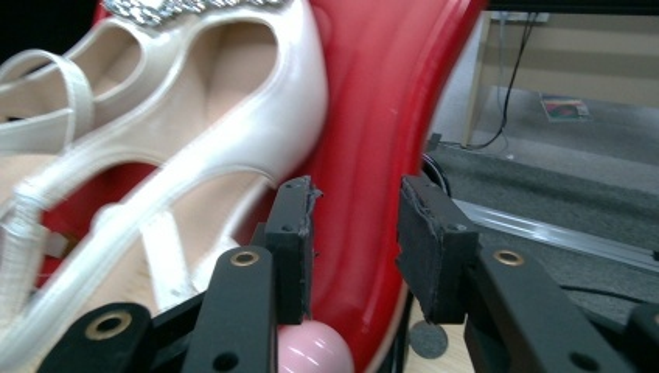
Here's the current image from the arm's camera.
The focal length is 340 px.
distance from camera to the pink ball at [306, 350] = 115 mm
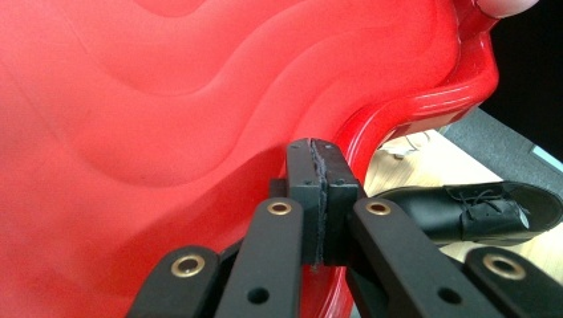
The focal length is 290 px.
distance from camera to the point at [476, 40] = 174 mm
